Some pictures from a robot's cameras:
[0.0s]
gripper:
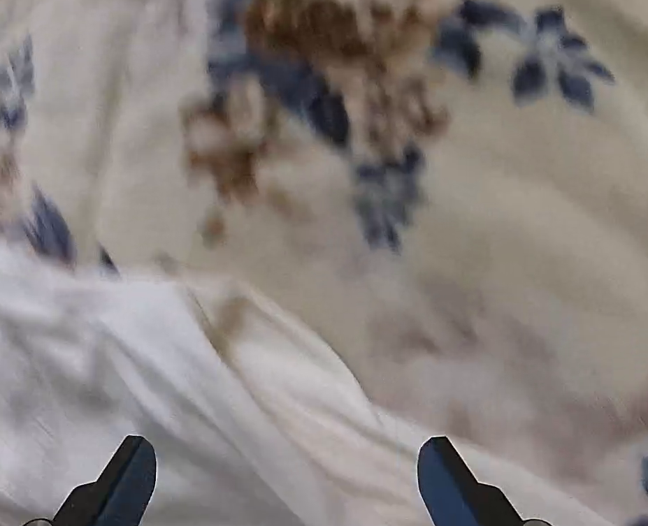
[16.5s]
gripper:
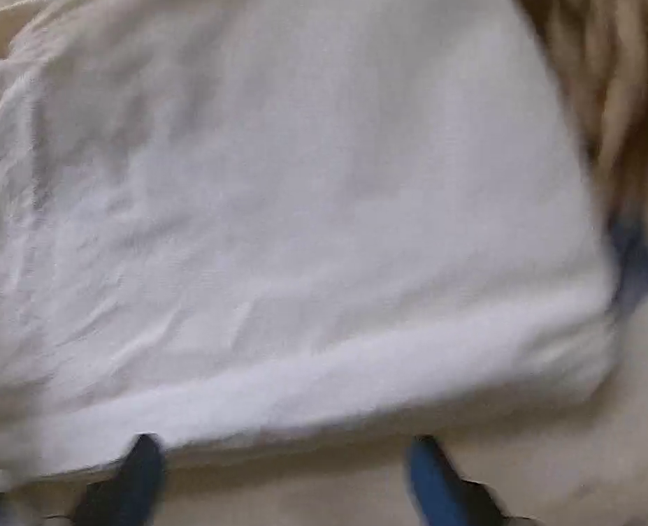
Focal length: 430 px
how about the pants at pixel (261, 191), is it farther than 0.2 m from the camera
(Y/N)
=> N
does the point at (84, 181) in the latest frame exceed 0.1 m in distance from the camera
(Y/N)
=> Y
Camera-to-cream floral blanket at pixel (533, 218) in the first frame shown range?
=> Around 0.151 m
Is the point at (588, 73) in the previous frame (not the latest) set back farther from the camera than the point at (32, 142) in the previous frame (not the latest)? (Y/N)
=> N
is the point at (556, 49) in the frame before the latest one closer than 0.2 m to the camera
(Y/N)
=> Y
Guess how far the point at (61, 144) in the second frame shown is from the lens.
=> Around 0.149 m
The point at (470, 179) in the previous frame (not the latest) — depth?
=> Around 0.159 m
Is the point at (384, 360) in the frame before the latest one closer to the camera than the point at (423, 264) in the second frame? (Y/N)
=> N
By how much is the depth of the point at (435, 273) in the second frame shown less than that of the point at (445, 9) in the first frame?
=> 0.025 m
